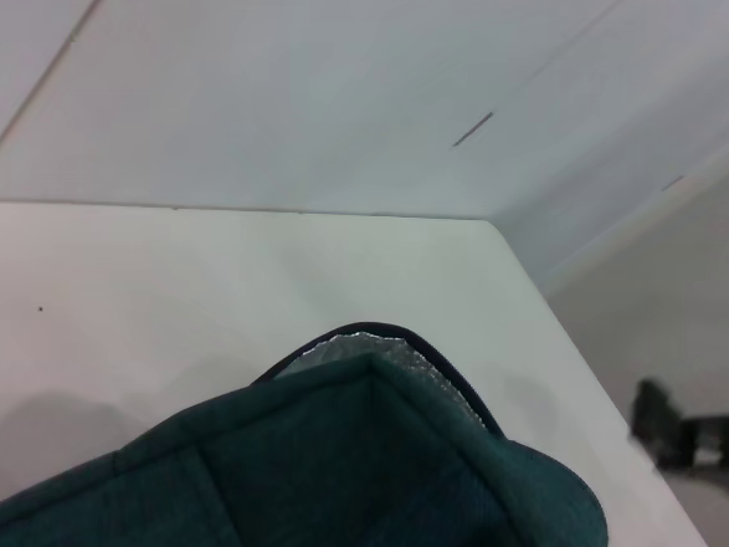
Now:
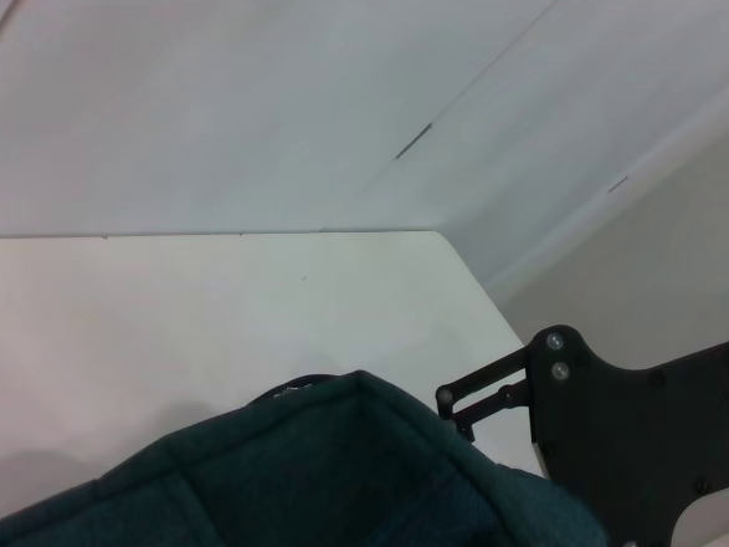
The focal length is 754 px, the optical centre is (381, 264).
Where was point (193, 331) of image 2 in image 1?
[253, 302]
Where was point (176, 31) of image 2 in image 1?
[259, 13]
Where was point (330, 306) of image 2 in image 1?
[383, 287]
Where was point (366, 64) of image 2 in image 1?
[434, 50]
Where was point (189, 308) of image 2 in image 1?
[250, 281]
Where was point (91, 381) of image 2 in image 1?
[160, 343]
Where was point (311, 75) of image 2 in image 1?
[380, 59]
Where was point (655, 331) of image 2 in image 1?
[702, 333]
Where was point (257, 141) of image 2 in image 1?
[324, 122]
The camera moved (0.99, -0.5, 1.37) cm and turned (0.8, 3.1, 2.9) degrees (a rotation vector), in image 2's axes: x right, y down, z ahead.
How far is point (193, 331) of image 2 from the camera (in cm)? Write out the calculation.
Match in image 1: (253, 302)
Lens distortion: small
With the camera's turn undone = (253, 302) rotated by (-0.8, -3.1, -2.9) degrees = (213, 321)
Parallax in x = 213 - 193 = 20 px
Pixels from centre = 213 - 381 = -168 px
Depth = (focal length × move right - pixels from centre × move ahead) / parallax = (754 × 0.99 - (-168) × 1.37) / 20 = (746.46 - (-230.16)) / 20 = 976.62 / 20 = 48.8 cm
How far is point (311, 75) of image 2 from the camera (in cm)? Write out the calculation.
Match in image 1: (380, 59)
Lens distortion: small
With the camera's turn undone = (380, 59) rotated by (-0.8, -3.1, -2.9) degrees = (329, 71)
Parallax in x = 329 - 311 = 18 px
Pixels from centre = 329 - 381 = -52 px
Depth = (focal length × move right - pixels from centre × move ahead) / parallax = (754 × 0.99 - (-52) × 1.37) / 18 = (746.46 - (-71.24)) / 18 = 817.7 / 18 = 45.4 cm
